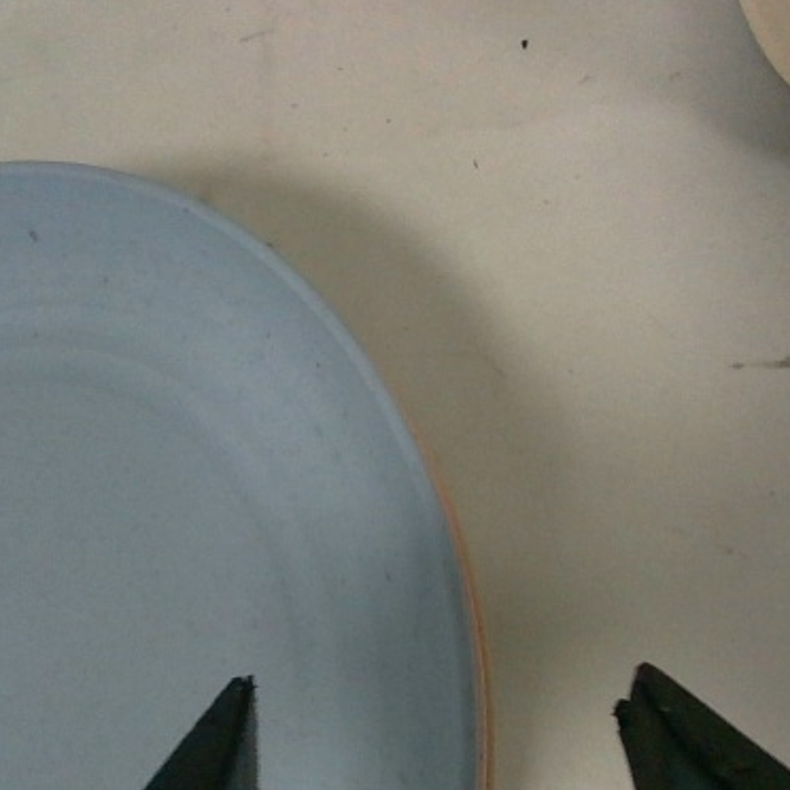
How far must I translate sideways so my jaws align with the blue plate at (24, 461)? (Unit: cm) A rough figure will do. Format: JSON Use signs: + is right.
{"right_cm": -8}
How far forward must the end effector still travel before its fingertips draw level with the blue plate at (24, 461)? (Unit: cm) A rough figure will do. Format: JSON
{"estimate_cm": 11}
